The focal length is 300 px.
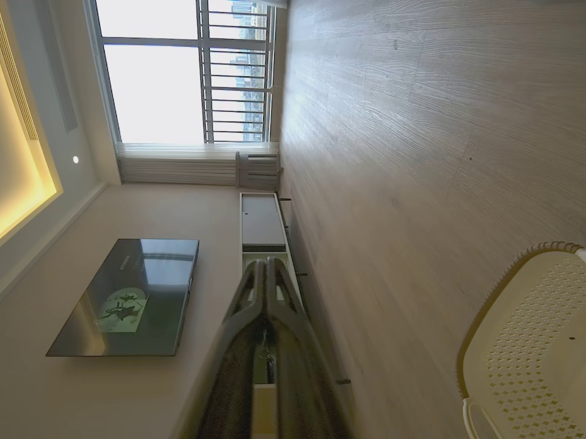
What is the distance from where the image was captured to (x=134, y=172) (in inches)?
155.36

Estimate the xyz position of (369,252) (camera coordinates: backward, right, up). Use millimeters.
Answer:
(-1228, 300, -130)

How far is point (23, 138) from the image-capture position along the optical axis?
2837mm

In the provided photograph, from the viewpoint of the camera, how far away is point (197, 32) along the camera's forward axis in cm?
349.1

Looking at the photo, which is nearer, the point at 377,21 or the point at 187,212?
the point at 377,21

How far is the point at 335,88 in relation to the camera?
1618 mm

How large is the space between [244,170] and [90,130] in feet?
7.016

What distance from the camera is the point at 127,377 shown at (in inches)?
66.28

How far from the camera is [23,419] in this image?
1436mm

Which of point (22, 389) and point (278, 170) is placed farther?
point (278, 170)

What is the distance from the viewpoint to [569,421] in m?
0.446

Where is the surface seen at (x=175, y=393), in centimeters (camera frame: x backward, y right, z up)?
(-161.3, -65.4, -97.5)

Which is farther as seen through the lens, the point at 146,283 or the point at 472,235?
the point at 146,283

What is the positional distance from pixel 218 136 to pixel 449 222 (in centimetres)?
374.8

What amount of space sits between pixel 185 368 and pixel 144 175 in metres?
3.020

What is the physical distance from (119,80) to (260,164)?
2213 mm

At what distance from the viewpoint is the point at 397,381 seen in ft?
3.383

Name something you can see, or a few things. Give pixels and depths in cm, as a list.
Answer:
- low cabinet (261,220): 243.0 cm
- basket (551,317): 42.6 cm
- wall television (130,299): 208.5 cm
